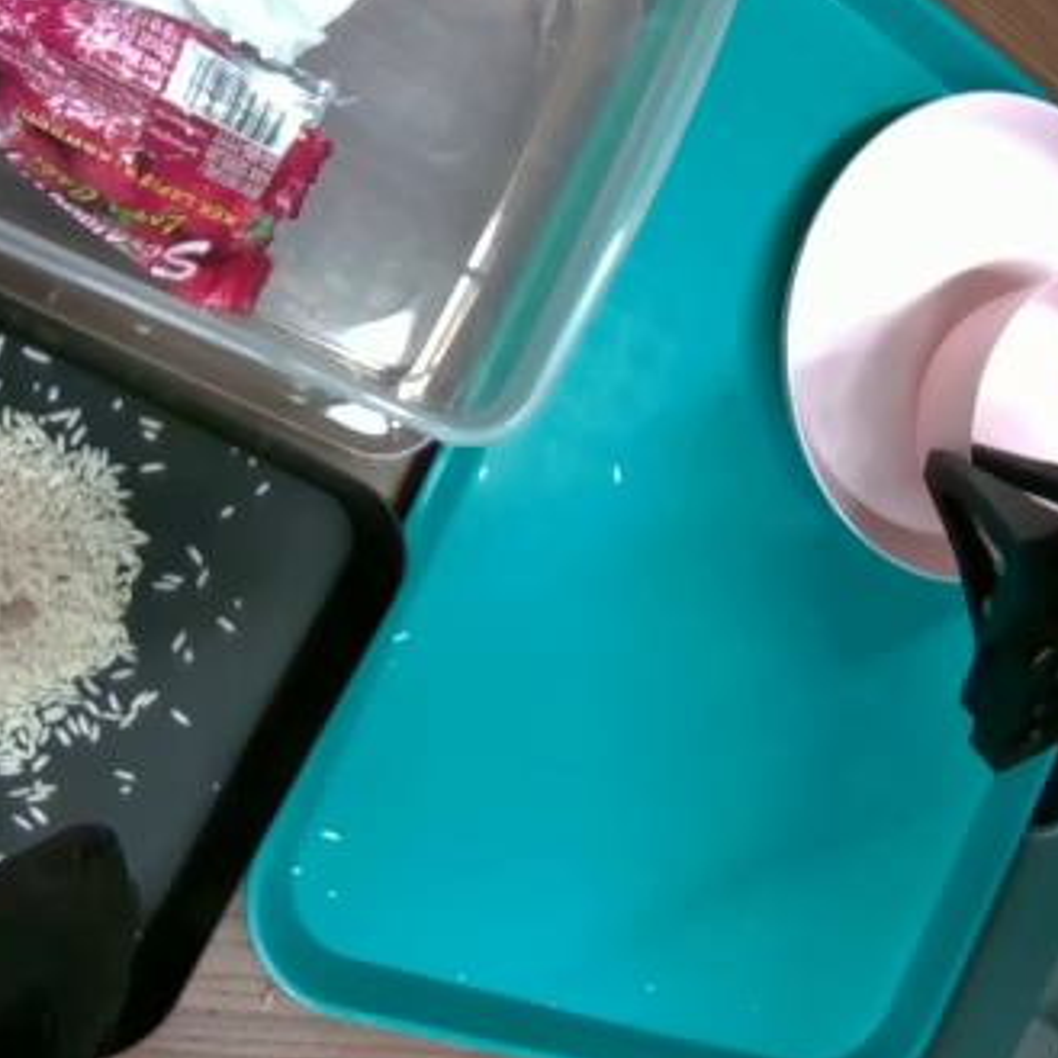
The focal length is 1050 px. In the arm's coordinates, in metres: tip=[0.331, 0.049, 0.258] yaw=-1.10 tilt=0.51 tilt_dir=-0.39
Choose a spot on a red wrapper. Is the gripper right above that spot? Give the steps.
Red wrapper: pixel (159, 130)
Going straight down, the gripper lands at: (315, 517)
Gap right in the image ≈ -0.041 m
Gap up in the image ≈ 0.109 m
Image right, in the arm's axes = (cos(yaw), sin(yaw)) = (cos(-1.10), sin(-1.10)) = (0.454, -0.891)
Image up, in the arm's axes = (-sin(yaw), cos(yaw)) = (0.891, 0.454)
Move = gap right × image right + gap up × image up = -0.041 × (0.454, -0.891) + 0.109 × (0.891, 0.454) = (0.079, 0.086) m
New position = tip + move = (0.331, 0.049) + (0.079, 0.086) = (0.410, 0.135) m
Length of the move = √(0.079² + 0.086²) = 0.117 m
Lined up (within 0.02 m)? 0.117 ≥ 0.02, so no
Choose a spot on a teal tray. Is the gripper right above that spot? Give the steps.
Teal tray: pixel (628, 866)
Going straight down, the gripper lands at: (315, 517)
Gap right in the image ≈ 0.112 m
Gap up in the image ≈ -0.140 m
Image right, in the arm's axes = (cos(yaw), sin(yaw)) = (cos(-1.10), sin(-1.10)) = (0.454, -0.891)
Image up, in the arm's axes = (-sin(yaw), cos(yaw)) = (0.891, 0.454)
Move = gap right × image right + gap up × image up = 0.112 × (0.454, -0.891) + (-0.140) × (0.891, 0.454) = (-0.074, -0.163) m
New position = tip + move = (0.331, 0.049) + (-0.074, -0.163) = (0.257, -0.114) m
Length of the move = √((-0.074)² + (-0.163)²) = 0.179 m
Lined up (within 0.02 m)? 0.179 ≥ 0.02, so no
